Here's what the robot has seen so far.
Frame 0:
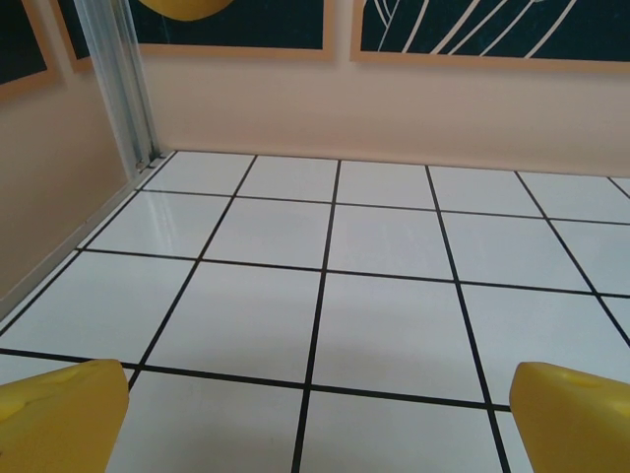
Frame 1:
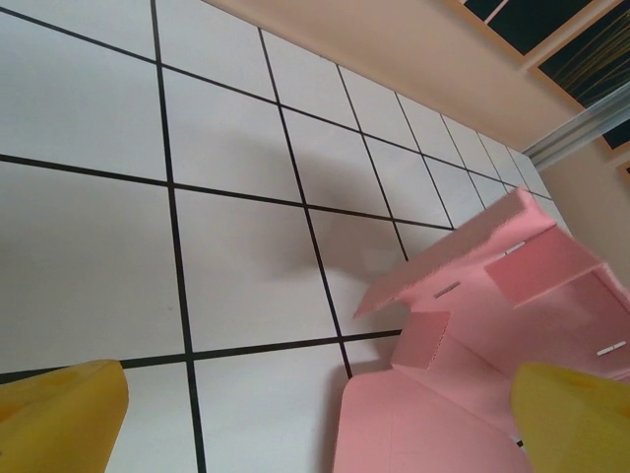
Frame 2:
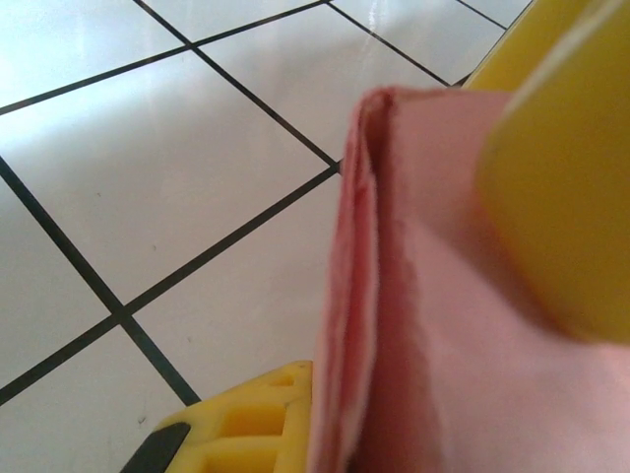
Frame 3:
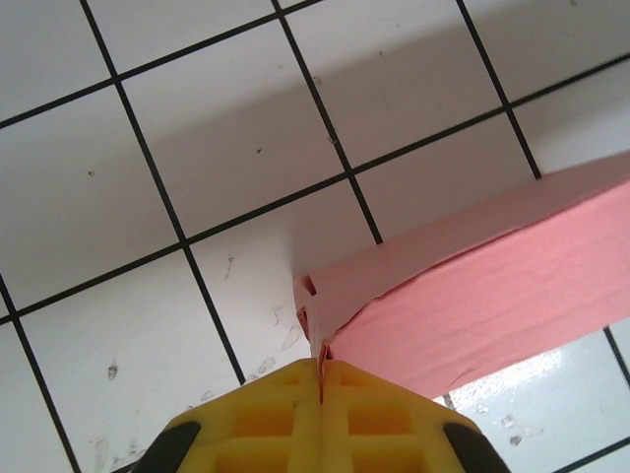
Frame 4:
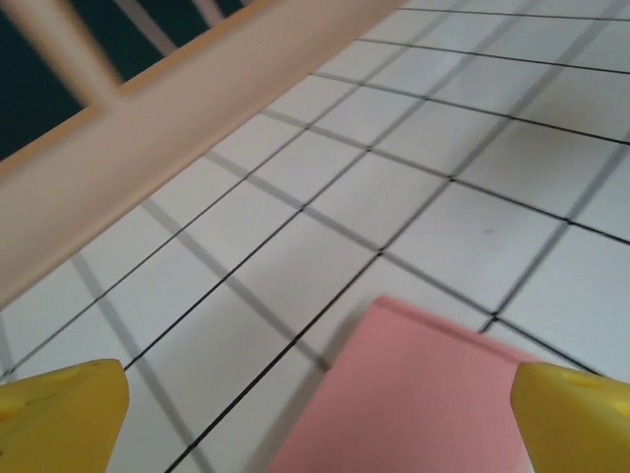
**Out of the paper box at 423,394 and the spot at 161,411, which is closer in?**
I'd say the paper box at 423,394.

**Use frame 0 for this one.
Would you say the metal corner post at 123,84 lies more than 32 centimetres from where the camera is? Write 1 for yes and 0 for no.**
1

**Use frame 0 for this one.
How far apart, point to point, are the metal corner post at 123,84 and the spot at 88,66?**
About 4.2 centimetres.

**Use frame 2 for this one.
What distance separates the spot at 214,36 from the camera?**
That's 20.1 centimetres.

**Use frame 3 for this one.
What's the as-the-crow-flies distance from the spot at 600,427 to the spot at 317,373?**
About 22.3 centimetres.

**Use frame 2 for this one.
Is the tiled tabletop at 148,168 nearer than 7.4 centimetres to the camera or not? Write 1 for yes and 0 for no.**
0

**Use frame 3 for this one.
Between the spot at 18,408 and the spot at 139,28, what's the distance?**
Approximately 21.9 centimetres.

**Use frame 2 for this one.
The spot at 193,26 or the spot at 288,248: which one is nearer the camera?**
The spot at 288,248 is the nearer one.

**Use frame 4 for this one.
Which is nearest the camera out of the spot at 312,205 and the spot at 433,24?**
The nearer one is the spot at 312,205.

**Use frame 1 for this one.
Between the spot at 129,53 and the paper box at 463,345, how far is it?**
The distance is about 29.3 centimetres.

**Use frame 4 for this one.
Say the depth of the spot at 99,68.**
Roughly 42.5 centimetres from the viewpoint.

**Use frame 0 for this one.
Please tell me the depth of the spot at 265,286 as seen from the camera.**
Depth: 28.4 centimetres.

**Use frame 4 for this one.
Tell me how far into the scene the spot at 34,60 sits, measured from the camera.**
38.7 centimetres, roughly.

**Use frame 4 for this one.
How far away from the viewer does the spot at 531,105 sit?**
38.4 centimetres.

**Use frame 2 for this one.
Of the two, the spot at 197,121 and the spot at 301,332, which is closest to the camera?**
The spot at 301,332.

